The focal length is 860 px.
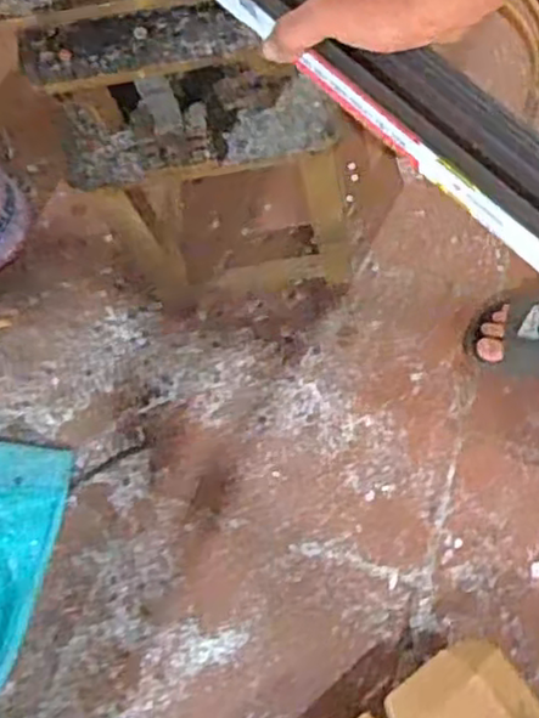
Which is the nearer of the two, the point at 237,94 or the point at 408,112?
the point at 408,112

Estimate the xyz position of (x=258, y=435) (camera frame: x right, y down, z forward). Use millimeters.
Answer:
(-11, 99, 1232)

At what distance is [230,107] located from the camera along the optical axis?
0.825 meters

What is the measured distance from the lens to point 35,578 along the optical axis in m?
1.219

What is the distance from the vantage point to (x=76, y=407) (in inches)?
50.12

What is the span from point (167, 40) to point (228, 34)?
2.09 inches

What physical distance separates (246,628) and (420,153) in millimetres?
820

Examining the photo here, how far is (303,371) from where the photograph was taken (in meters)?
1.237

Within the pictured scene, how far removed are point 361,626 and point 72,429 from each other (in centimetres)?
47.3

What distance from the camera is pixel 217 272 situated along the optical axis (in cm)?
126.2

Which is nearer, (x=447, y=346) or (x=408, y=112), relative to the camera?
(x=408, y=112)

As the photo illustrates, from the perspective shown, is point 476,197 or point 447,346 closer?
point 476,197

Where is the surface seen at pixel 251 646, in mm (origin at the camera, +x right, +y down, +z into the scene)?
(-17, 357, 1181)

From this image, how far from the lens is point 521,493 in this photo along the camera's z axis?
1.166m

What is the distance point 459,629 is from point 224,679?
303 mm

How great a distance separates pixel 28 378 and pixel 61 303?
0.378 feet

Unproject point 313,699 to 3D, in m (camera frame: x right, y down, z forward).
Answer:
(0.061, 0.415, 1.157)

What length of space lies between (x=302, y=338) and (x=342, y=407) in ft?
0.377

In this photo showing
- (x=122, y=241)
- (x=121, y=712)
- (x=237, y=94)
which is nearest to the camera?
(x=237, y=94)

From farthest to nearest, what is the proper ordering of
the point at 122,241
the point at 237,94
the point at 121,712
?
the point at 122,241
the point at 121,712
the point at 237,94

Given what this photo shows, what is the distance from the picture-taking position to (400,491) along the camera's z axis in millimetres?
1191

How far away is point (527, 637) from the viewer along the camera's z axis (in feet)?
3.673

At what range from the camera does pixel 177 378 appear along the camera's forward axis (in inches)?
49.95
